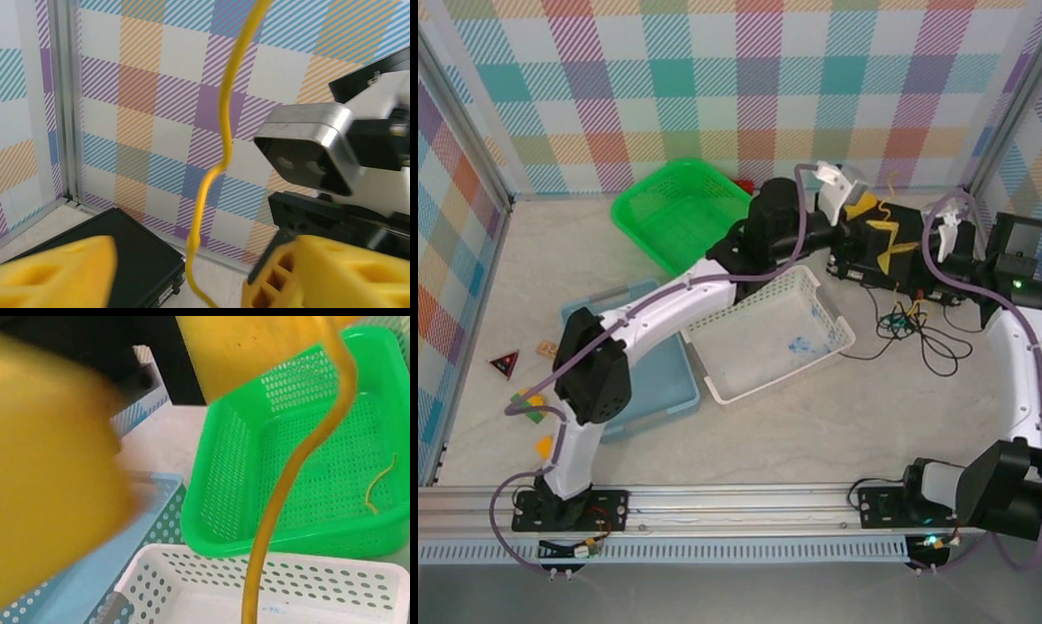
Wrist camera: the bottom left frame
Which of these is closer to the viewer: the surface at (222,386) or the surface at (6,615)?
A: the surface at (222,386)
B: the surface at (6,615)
A
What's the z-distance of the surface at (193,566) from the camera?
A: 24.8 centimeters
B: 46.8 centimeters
B
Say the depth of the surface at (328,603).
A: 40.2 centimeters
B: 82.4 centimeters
A
